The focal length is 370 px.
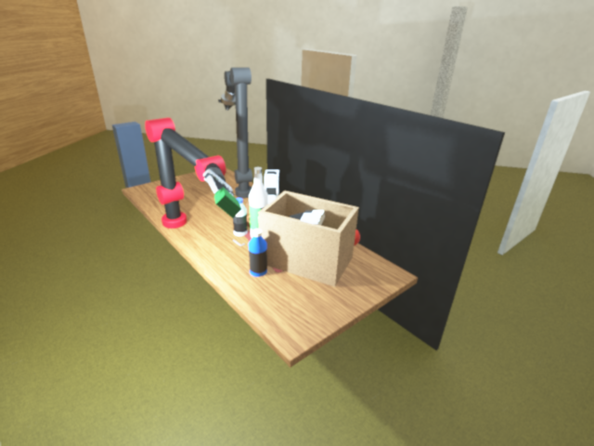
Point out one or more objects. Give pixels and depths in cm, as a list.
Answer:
- bottle (257,200): 144.2 cm
- box (272,184): 171.6 cm

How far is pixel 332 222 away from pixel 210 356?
93.3 cm

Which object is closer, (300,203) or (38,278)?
(300,203)

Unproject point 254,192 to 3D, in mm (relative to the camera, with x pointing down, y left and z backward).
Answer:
(-118, 166, -1440)

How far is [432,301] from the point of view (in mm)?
1761

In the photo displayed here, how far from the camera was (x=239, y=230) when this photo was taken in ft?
5.061

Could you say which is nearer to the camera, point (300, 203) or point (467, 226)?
point (300, 203)

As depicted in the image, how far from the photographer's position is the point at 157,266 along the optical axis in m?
2.386

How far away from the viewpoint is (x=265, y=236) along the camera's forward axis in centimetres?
131.4

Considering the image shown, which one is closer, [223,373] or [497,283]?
[223,373]

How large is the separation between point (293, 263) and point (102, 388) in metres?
1.061

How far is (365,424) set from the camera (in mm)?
1499

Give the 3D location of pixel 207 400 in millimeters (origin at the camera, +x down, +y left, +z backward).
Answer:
(759, 383, -1570)

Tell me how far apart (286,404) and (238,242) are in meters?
0.722

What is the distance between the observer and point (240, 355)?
178.3 cm

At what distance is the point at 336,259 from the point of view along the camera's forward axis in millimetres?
1224

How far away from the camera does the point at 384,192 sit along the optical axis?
1790 millimetres

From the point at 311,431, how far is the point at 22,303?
1.740m
